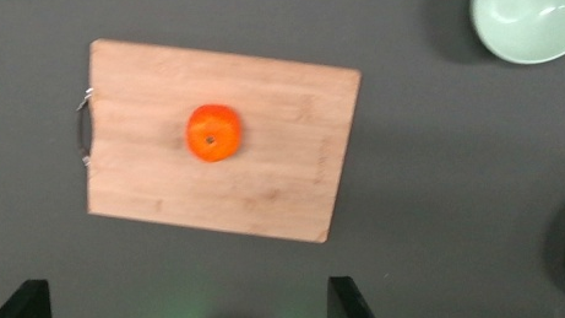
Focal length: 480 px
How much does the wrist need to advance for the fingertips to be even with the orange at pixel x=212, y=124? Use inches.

15.4 in

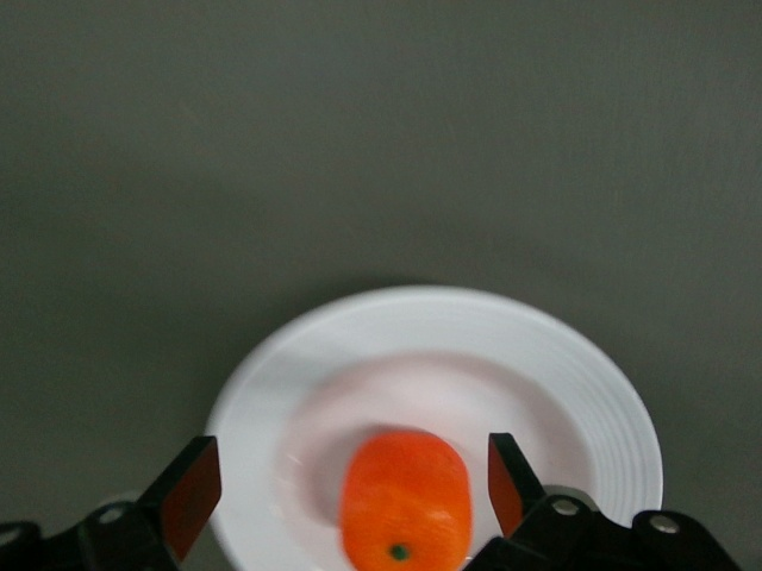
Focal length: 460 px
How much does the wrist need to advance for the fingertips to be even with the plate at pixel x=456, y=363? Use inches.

2.2 in

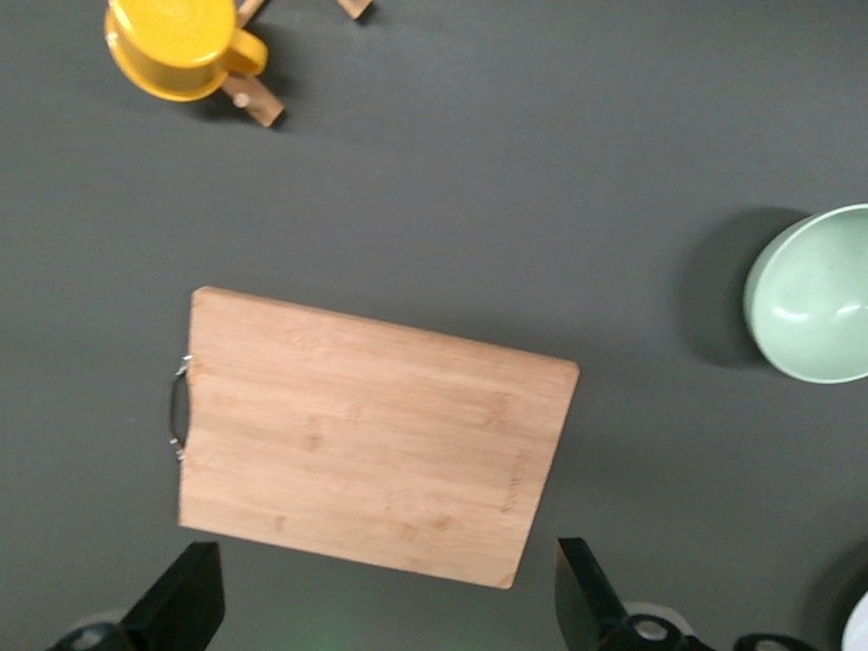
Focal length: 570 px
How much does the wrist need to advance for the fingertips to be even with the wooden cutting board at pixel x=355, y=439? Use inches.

13.7 in

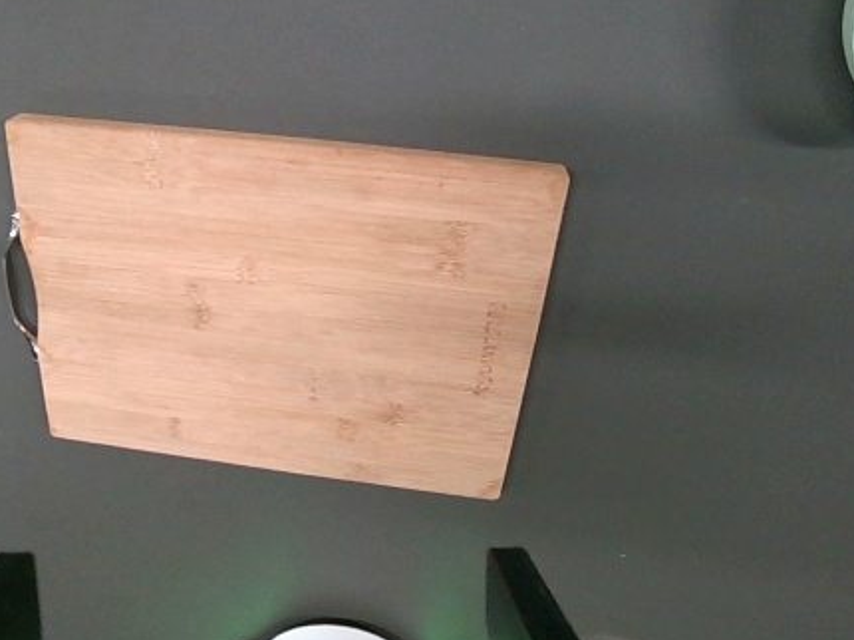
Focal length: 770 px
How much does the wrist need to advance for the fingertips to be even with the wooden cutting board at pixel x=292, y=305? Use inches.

12.9 in

